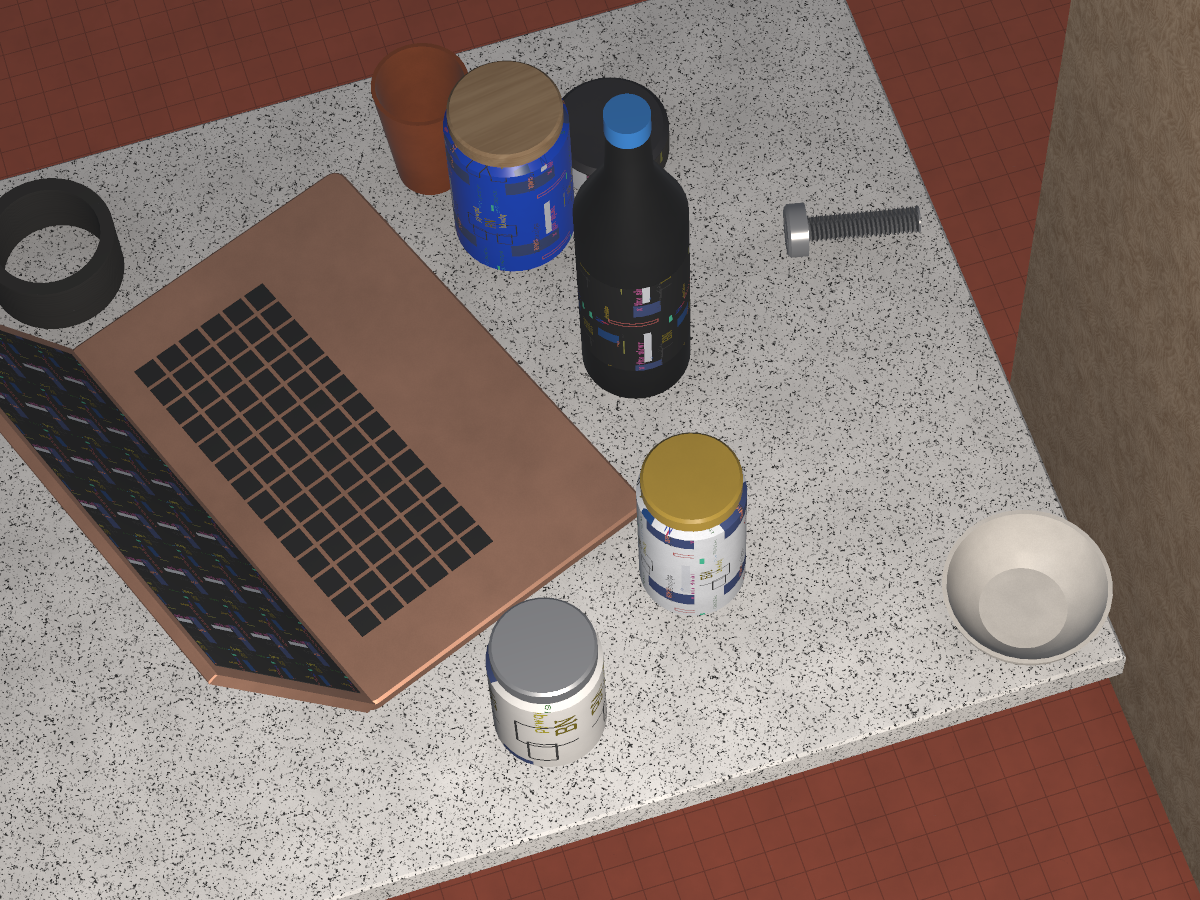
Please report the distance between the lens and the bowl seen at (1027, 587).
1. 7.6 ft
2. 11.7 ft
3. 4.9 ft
1.

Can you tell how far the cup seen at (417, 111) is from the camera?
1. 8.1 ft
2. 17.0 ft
1.

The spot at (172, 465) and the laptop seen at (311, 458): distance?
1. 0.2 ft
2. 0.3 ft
2.

